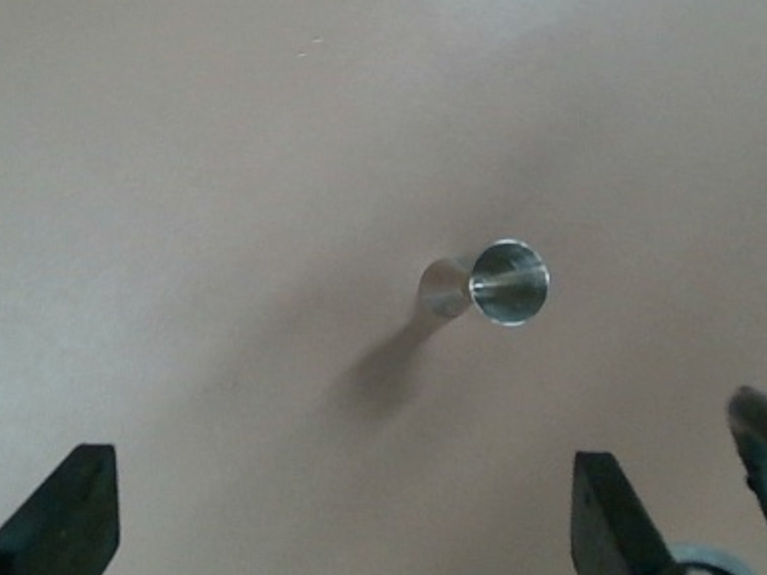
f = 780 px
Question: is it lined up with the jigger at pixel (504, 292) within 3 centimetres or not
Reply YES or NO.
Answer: NO

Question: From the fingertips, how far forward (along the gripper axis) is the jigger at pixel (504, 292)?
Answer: 28.9 centimetres

